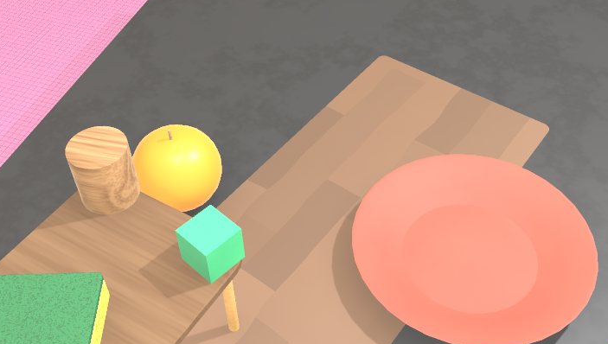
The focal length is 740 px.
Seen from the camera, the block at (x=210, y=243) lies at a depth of 48.2 centimeters.
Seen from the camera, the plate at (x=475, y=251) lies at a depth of 62.2 centimeters.
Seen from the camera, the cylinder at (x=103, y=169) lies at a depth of 50.8 centimeters.
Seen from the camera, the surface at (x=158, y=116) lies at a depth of 75.2 centimeters.
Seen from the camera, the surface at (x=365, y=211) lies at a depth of 63.1 centimeters.
